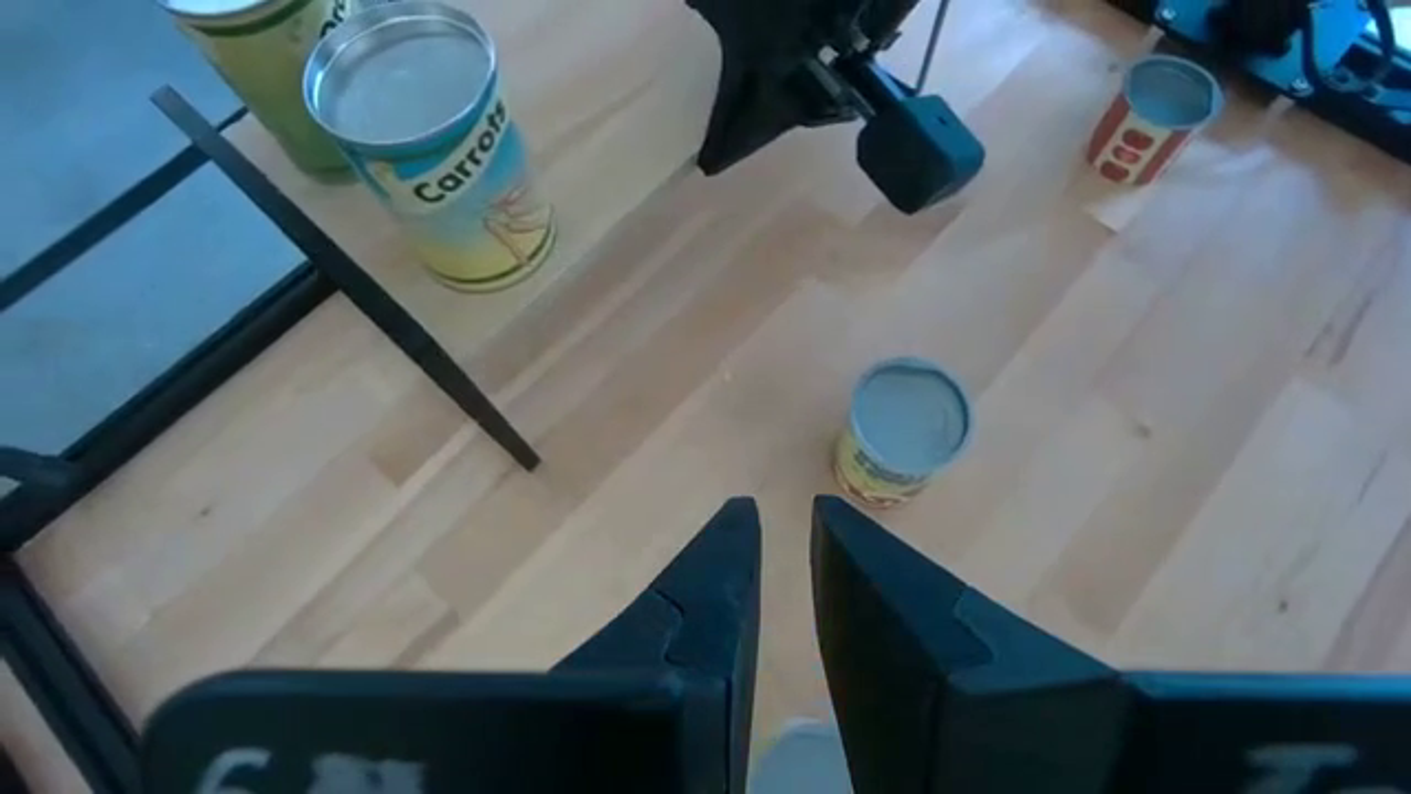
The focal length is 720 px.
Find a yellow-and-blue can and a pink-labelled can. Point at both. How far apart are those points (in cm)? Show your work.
Yellow-and-blue can: at (404, 100), depth: about 25.2 cm
Pink-labelled can: at (1169, 102), depth: about 48.2 cm
Difference in the image plane: about 43.3 cm
Depth difference = 48.2 - 25.2 = 23.0 cm
Total distance = sqrt(difference in the image plane^2 + depth difference^2) = sqrt(43.3^2 + 23.0^2) = 49.0 cm
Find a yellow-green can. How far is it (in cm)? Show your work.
Pixel: (905, 440)
Opposite edges: (850, 418), (958, 454)
Size in pixels = sqrt((958 - 850)^2 + (454 - 418)^2) = 114 px
Actual size: about 5.9 cm
Depth = focal length * actual size / size in pixels = 720 * 5.9 / 114 = 37.3 cm
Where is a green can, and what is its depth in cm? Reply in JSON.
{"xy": [256, 36], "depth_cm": 27.9}
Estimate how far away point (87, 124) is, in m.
1.69
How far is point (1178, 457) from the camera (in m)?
0.45
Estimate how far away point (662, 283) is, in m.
0.50
